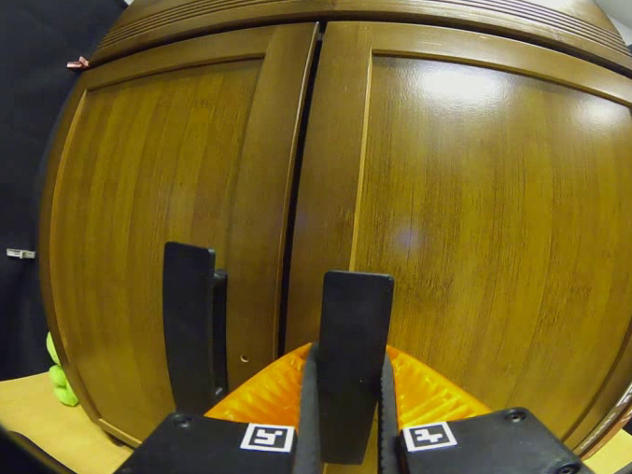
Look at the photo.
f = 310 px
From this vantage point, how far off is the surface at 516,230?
Roughly 14.0 centimeters.
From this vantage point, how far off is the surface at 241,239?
Roughly 17.5 centimeters.
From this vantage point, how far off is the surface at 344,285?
Roughly 12.7 centimeters.
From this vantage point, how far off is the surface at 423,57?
Roughly 14.7 centimeters.
